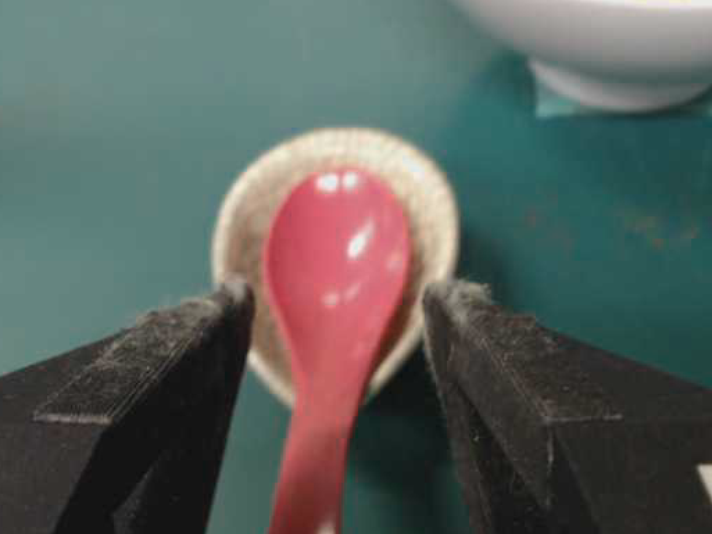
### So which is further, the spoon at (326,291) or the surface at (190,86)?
surface at (190,86)

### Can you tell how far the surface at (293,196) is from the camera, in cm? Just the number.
24.9

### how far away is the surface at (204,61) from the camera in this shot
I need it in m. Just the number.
0.326

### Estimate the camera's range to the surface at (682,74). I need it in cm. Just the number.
23.8

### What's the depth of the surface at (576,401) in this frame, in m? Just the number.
0.096

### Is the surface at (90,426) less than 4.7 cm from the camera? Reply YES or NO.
NO

